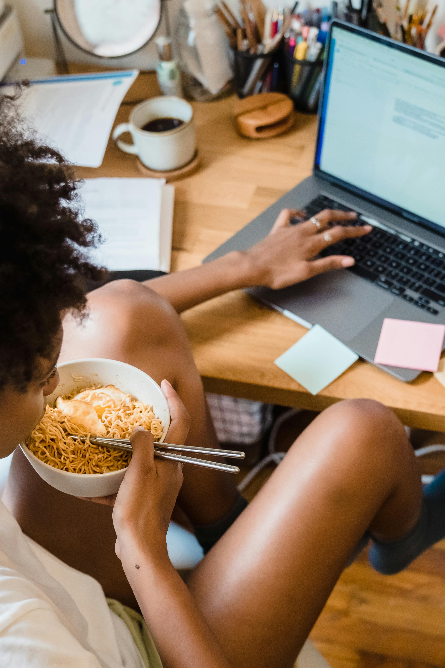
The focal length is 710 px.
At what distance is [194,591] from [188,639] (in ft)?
0.47

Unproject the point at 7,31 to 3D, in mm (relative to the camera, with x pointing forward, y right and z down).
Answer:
(1381, -421, -593)

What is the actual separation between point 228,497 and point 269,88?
31.3 inches

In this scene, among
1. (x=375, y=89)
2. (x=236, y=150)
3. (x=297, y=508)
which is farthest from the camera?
(x=236, y=150)

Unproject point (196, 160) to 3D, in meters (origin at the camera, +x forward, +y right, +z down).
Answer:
(1.27, -0.05, -0.31)

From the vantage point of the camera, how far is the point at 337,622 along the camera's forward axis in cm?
136

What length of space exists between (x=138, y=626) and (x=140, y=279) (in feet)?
1.60

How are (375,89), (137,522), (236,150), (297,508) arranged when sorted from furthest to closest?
(236,150) > (375,89) > (297,508) > (137,522)

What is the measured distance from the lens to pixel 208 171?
1262 mm

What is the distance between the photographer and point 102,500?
714 mm

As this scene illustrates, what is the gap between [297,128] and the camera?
4.34 ft

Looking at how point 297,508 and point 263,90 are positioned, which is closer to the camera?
point 297,508

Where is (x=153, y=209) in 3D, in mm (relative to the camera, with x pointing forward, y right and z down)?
(1172, -114, -206)

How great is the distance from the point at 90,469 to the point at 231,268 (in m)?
0.42

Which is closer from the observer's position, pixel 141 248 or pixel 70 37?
pixel 141 248

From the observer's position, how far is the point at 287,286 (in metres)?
1.03

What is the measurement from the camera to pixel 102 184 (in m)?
1.24

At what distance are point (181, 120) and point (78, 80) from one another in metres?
0.28

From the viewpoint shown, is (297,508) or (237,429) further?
(237,429)

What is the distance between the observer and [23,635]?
56 cm

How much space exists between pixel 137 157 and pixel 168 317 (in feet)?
1.63

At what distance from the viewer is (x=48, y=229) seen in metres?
0.57

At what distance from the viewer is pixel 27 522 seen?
0.88 m
